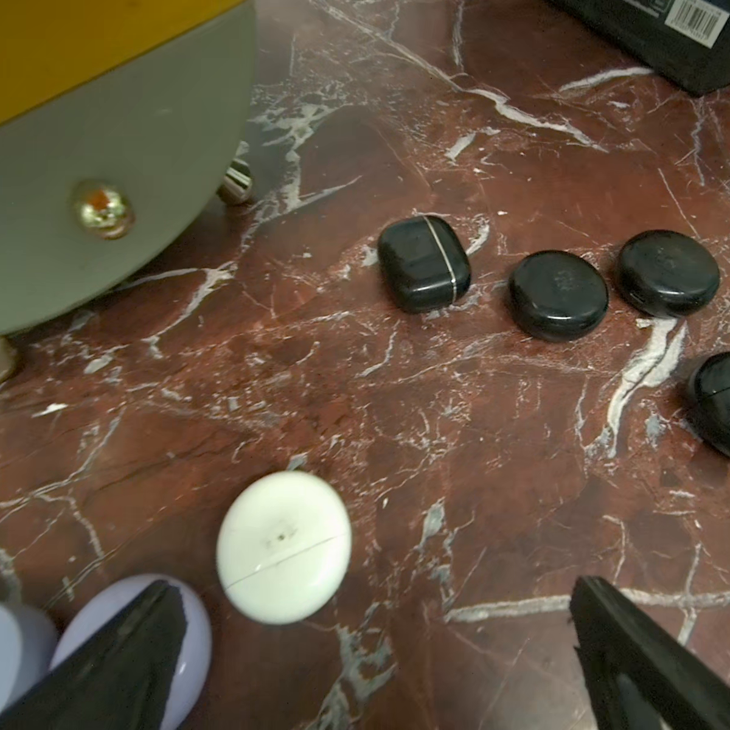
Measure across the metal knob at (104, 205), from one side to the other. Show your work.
Real span ~ 2.0 cm
Edges: (92, 232), (113, 187)
Apparent span = sqrt((113 - 92)**2 + (232 - 187)**2) = 50 px
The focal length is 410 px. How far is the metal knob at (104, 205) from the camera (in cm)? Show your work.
Distance from the camera = focal length * real span / apparent span = 410 * 2.0 / 50 = 16.4 cm
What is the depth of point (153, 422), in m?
0.192
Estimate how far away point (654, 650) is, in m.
0.070
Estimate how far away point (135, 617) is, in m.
0.079
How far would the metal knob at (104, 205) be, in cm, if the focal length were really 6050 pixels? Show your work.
Distance from the camera = focal length * real span / apparent span = 6050 * 2.0 / 50 = 242.0 cm
